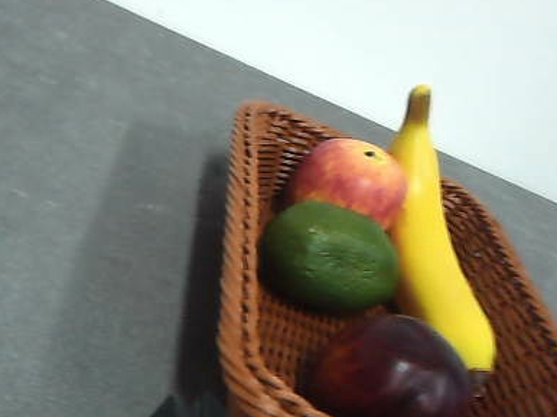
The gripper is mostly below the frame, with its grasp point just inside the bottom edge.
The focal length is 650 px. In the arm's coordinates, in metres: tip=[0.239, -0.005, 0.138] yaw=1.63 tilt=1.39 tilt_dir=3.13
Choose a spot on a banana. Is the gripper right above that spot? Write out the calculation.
Banana: pixel (435, 259)
Where the gripper would land: below the picture
Error right in the picture ≈ 0.177 m
Error up in the picture ≈ 0.241 m
Picture right, in the arm's axes = (cos(yaw), sin(yaw)) = (cos(1.63), sin(1.63)) = (-0.059, 0.998)
Picture up, in the arm's axes = (-sin(yaw), cos(yaw)) = (-0.998, -0.059)
Move = error right · picture right + error up · picture up = 0.177 · (-0.059, 0.998) + 0.241 · (-0.998, -0.059) = (-0.251, 0.162) m
Target = tip + move = (0.239, -0.005) + (-0.251, 0.162) = (-0.012, 0.157) m
Distance to move = √((-0.251)² + 0.162²) = 0.299 m
Lined up (within 0.02 m)? 0.299 ≥ 0.02, so no
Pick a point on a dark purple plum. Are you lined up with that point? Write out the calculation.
Dark purple plum: pixel (391, 378)
Where the gripper would land: below the picture
Error right in the picture ≈ 0.108 m
Error up in the picture ≈ 0.109 m
Picture right, in the arm's axes = (cos(yaw), sin(yaw)) = (cos(1.63), sin(1.63)) = (-0.059, 0.998)
Picture up, in the arm's axes = (-sin(yaw), cos(yaw)) = (-0.998, -0.059)
Move = error right · picture right + error up · picture up = 0.108 · (-0.059, 0.998) + 0.109 · (-0.998, -0.059) = (-0.115, 0.101) m
Target = tip + move = (0.239, -0.005) + (-0.115, 0.101) = (0.124, 0.096) m
Distance to move = √((-0.115)² + 0.101²) = 0.153 m
Lined up (within 0.02 m)? 0.153 ≥ 0.02, so no
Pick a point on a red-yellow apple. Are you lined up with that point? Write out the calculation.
Red-yellow apple: pixel (348, 176)
Where the gripper would land: below the picture
Error right in the picture ≈ 0.112 m
Error up in the picture ≈ 0.262 m
Picture right, in the arm's axes = (cos(yaw), sin(yaw)) = (cos(1.63), sin(1.63)) = (-0.059, 0.998)
Picture up, in the arm's axes = (-sin(yaw), cos(yaw)) = (-0.998, -0.059)
Move = error right · picture right + error up · picture up = 0.112 · (-0.059, 0.998) + 0.262 · (-0.998, -0.059) = (-0.268, 0.096) m
Target = tip + move = (0.239, -0.005) + (-0.268, 0.096) = (-0.029, 0.091) m
Distance to move = √((-0.268)² + 0.096²) = 0.285 m
Lined up (within 0.02 m)? 0.285 ≥ 0.02, so no
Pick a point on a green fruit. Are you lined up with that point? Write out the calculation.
Green fruit: pixel (331, 256)
Where the gripper would land: below the picture
Error right in the picture ≈ 0.099 m
Error up in the picture ≈ 0.196 m
Picture right, in the arm's axes = (cos(yaw), sin(yaw)) = (cos(1.63), sin(1.63)) = (-0.059, 0.998)
Picture up, in the arm's axes = (-sin(yaw), cos(yaw)) = (-0.998, -0.059)
Move = error right · picture right + error up · picture up = 0.099 · (-0.059, 0.998) + 0.196 · (-0.998, -0.059) = (-0.201, 0.087) m
Target = tip + move = (0.239, -0.005) + (-0.201, 0.087) = (0.038, 0.082) m
Distance to move = √((-0.201)² + 0.087²) = 0.219 m
Lined up (within 0.02 m)? 0.219 ≥ 0.02, so no
